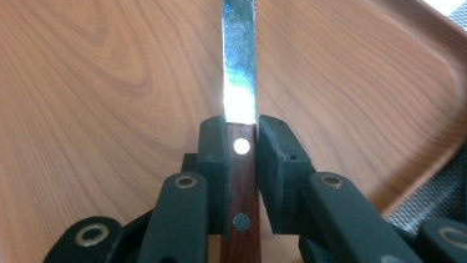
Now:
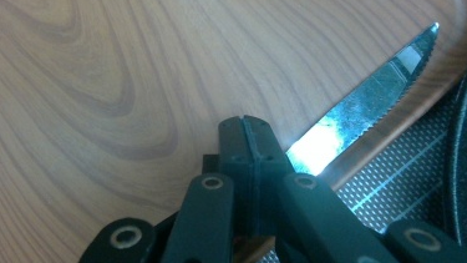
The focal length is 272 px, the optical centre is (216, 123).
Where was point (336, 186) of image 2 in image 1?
hidden
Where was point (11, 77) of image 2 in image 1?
[88, 127]
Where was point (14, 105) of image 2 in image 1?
[89, 150]
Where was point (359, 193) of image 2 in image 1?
hidden
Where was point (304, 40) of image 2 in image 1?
[337, 105]
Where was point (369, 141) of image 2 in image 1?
[396, 188]
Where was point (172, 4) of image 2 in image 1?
hidden
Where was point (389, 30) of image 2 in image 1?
[404, 99]
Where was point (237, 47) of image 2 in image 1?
[283, 109]
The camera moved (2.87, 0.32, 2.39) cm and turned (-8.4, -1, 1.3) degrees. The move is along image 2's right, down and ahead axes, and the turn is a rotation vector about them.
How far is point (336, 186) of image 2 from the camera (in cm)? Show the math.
Same point in image 1: hidden, so can't triangulate
Depth ≈ 10.6 cm
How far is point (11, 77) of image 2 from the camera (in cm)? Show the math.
Same point in image 1: (88, 127)
Lens distortion: small
Without the rotation = (88, 127) rotated by (8.4, 1, -1.3) degrees = (92, 90)
Parallax in x = 92 - 11 = 81 px
Pixels from centre = 92 - 216 = -124 px
Depth = (focal length · move right - pixels from centre · move ahead) / parallax = (272 · 2.87 - (-124) · 2.39) / 81 = (780.64 - (-296.36)) / 81 = 1077 / 81 = 13.3 cm
